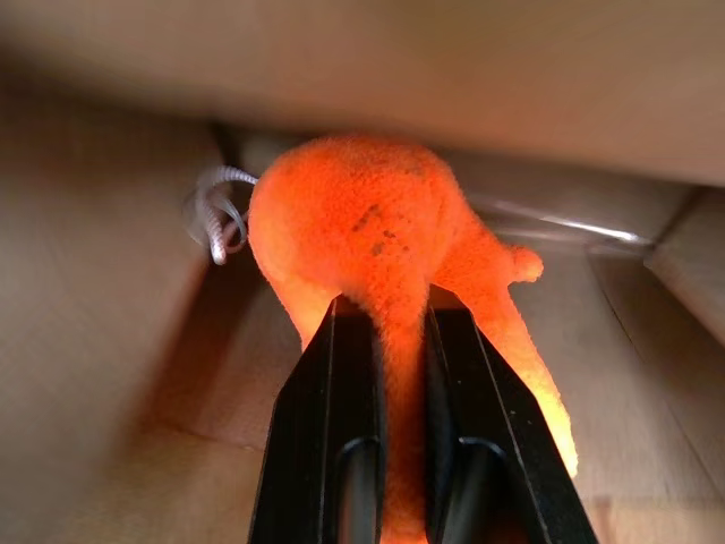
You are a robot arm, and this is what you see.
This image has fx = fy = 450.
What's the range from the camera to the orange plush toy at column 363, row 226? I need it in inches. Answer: Approximately 3.4 inches.
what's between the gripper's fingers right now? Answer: a fuzzy orange plush toy
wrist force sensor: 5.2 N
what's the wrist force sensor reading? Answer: 5.2 N
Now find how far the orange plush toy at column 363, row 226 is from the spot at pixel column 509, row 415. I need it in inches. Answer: Roughly 1.7 inches in a straight line.
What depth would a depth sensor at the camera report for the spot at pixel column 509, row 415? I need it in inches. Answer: It's about 2.5 inches away.
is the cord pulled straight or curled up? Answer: it's curled up in loops.
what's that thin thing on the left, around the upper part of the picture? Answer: it's a curled piece of whitish twisted cord.
